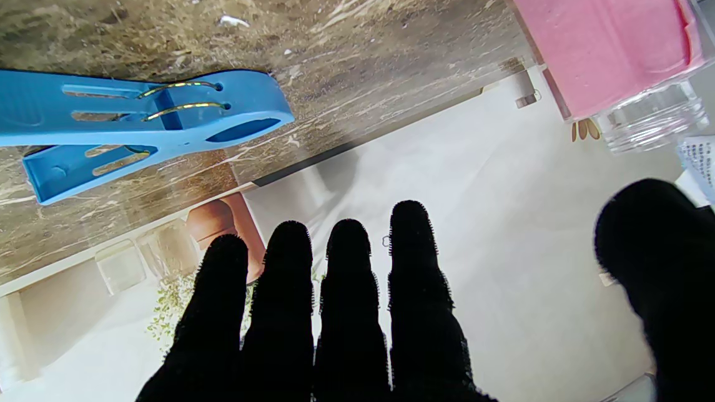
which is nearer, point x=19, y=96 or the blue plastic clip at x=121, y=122 point x=19, y=96
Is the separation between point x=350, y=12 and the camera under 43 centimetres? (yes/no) Yes
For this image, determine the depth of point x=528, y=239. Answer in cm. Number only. 69.2
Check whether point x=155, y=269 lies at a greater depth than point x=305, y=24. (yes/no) Yes
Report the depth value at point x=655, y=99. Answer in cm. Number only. 18.3
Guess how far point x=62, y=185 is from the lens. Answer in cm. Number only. 19.1
